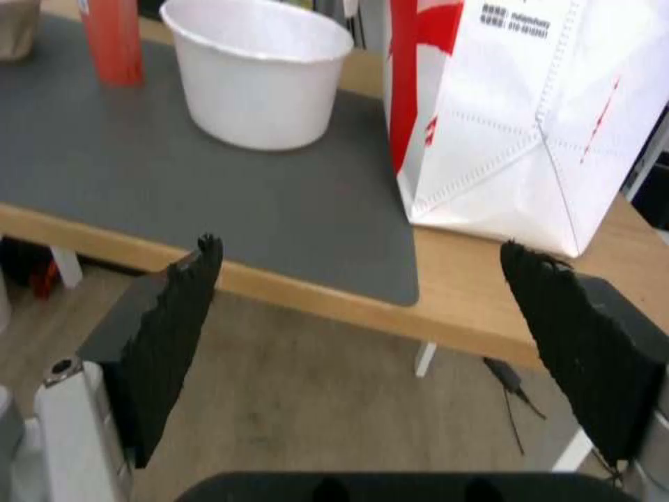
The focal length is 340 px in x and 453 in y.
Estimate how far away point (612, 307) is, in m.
0.083
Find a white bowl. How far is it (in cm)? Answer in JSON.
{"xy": [258, 84], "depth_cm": 35.7}
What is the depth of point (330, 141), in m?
0.465
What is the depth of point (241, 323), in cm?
123.5
